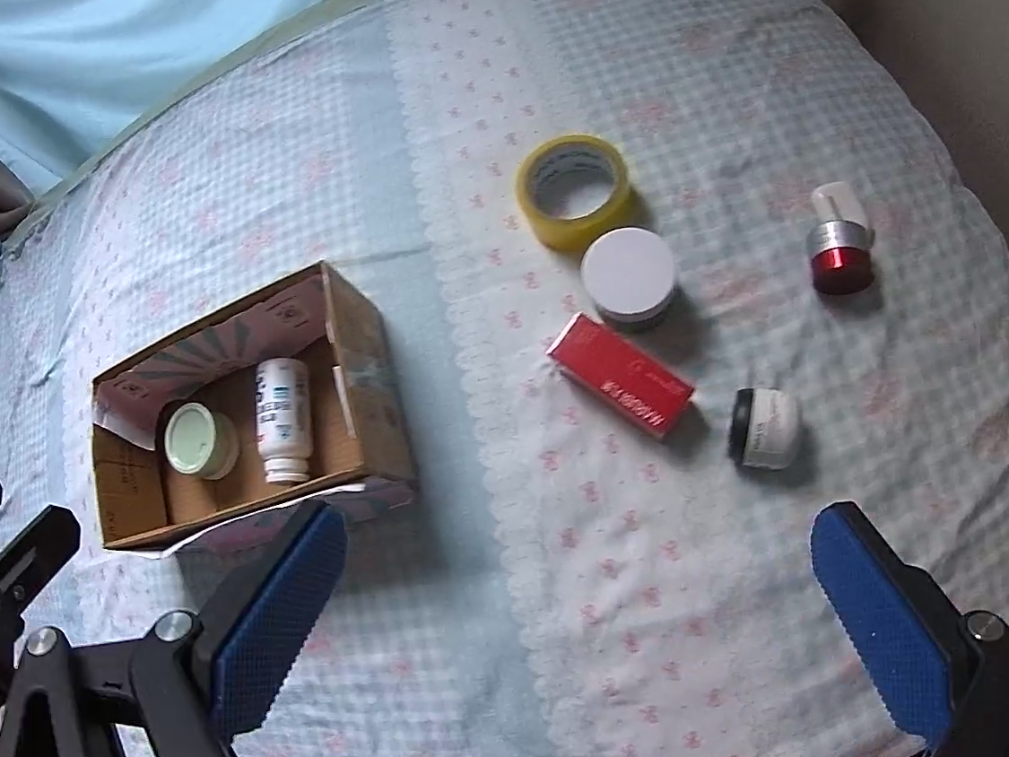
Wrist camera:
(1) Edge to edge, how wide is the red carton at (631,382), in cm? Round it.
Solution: Approximately 4 centimetres
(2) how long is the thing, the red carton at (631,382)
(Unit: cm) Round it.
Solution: Approximately 11 centimetres
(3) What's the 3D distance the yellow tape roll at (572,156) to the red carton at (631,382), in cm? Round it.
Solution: Approximately 22 centimetres
